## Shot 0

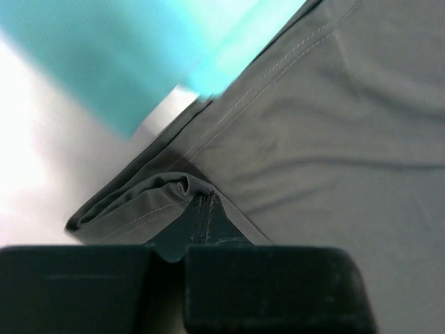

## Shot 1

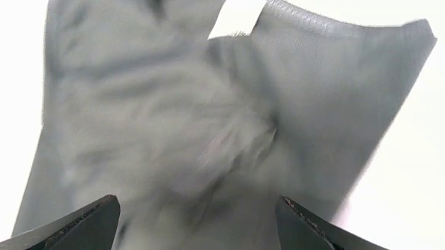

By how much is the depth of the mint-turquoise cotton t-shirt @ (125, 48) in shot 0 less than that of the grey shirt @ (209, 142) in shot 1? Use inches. 3.6 inches
